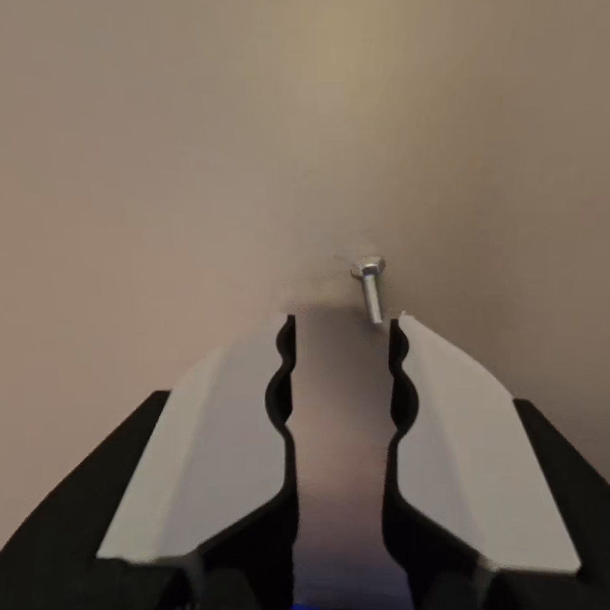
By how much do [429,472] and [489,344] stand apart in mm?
157

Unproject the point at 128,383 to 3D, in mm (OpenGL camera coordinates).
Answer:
(-88, -42, -227)

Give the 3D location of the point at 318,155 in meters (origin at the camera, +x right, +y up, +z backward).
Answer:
(0.008, 0.063, -0.197)

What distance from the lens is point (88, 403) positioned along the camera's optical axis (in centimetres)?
23.1

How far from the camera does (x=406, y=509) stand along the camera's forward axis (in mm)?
65

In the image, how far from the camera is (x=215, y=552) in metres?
0.061

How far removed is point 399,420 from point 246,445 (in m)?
0.041

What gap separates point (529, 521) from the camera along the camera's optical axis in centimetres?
6.1

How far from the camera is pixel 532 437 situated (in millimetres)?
78

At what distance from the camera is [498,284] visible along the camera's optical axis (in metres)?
0.204

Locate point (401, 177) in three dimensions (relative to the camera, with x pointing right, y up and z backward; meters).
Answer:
(0.045, 0.055, -0.196)

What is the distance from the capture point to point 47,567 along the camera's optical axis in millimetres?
60

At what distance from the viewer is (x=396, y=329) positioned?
122 millimetres

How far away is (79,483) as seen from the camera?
2.89 inches

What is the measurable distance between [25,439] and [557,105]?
305 millimetres
